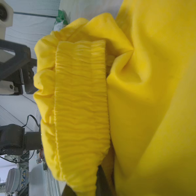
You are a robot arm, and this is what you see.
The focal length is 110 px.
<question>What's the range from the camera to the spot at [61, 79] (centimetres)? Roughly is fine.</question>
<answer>~8 cm</answer>
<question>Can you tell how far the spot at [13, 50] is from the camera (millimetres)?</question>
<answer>~130 mm</answer>
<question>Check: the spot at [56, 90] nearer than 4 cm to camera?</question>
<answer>No</answer>
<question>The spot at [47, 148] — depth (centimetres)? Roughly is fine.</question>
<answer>~8 cm</answer>
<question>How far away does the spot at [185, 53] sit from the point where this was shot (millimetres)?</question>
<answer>~66 mm</answer>
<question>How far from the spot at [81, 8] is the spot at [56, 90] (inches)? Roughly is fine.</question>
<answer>~9 in</answer>
